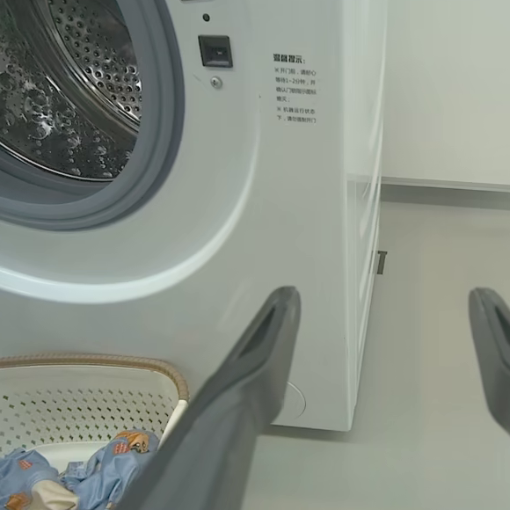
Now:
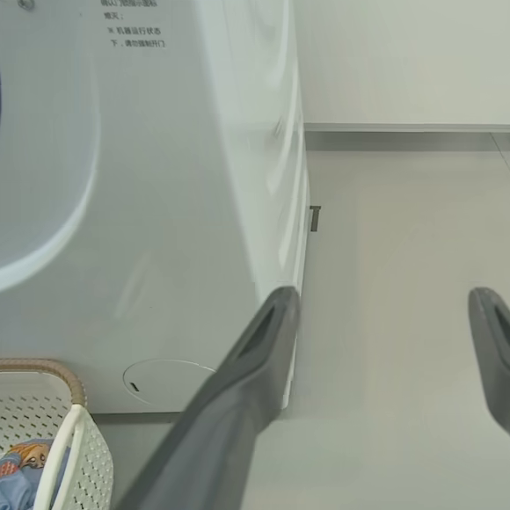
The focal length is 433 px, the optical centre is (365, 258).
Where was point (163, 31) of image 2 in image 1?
[316, 112]
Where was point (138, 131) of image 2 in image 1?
[281, 181]
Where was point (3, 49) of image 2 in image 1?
[191, 114]
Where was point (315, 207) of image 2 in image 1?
[382, 252]
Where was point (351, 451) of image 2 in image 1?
[406, 480]
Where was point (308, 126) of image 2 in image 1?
[384, 179]
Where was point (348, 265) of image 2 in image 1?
[410, 308]
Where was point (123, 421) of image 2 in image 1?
hidden
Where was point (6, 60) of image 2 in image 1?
[191, 121]
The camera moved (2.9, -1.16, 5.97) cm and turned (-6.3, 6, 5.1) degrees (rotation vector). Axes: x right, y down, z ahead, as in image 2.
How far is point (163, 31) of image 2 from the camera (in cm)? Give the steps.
Match in image 1: (316, 112)
Lens distortion: small
Without the rotation = (316, 112) rotated by (6.3, -6, -5.1) degrees = (250, 61)
Shift in x = 250 - 163 = 87 px
Pixels from centre = 250 - 365 = -115 px
Depth = (focal length × move right - pixels from centre × move ahead) / shift = (433 × 2.9 - (-115) × 5.97) / 87 = (1255.7 - (-686.55)) / 87 = 1942.25 / 87 = 22.3 cm
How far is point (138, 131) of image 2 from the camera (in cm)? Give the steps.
Match in image 1: (281, 181)
Lens distortion: small
Without the rotation = (281, 181) rotated by (6.3, -6, -5.1) degrees = (221, 138)
Shift in x = 221 - 138 = 83 px
Pixels from centre = 221 - 365 = -144 px
Depth = (focal length × move right - pixels from centre × move ahead) / shift = (433 × 2.9 - (-144) × 5.97) / 83 = (1255.7 - (-859.68)) / 83 = 2115.38 / 83 = 25.5 cm
